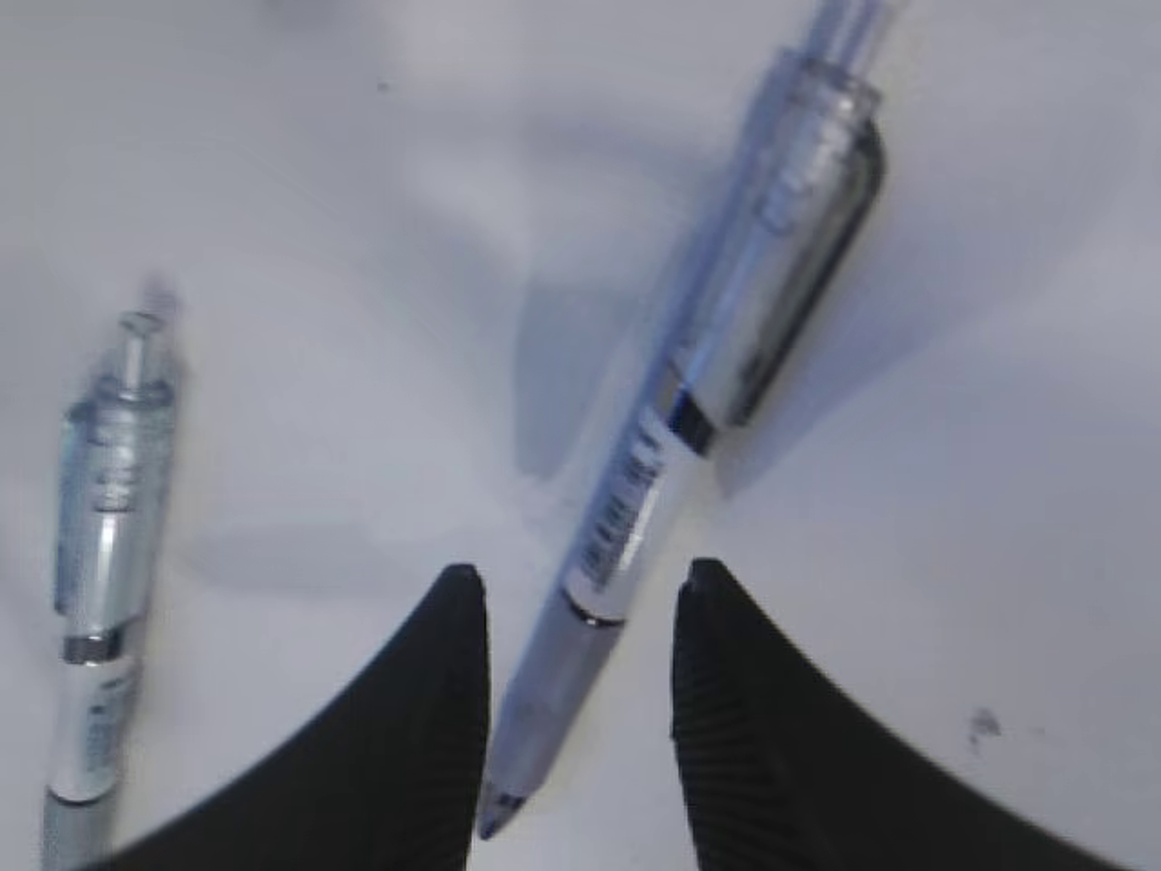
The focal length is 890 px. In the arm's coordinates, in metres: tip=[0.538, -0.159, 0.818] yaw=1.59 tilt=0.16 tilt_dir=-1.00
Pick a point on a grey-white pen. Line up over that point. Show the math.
Grey-white pen: at (626, 527)
Going straight down, the gripper lands at: (586, 528)
Error right in the picture ≈ 0.006 m
Error up in the picture ≈ 0.002 m
Picture right, in the arm's axes = (cos(yaw), sin(yaw)) = (cos(1.59), sin(1.59)) = (-0.019, 1.000)
Picture up, in the arm's axes = (-sin(yaw), cos(yaw)) = (-1.000, -0.019)
Move = error right · picture right + error up · picture up = 0.006 · (-0.019, 1.000) + 0.002 · (-1.000, -0.019) = (-0.002, 0.006) m
New position = tip + move = (0.538, -0.159) + (-0.002, 0.006) = (0.536, -0.153) m
Distance to move = √((-0.002)² + 0.006²) = 0.006 m
Already lined up (within 0.02 m)? 0.006 < 0.02, so yes
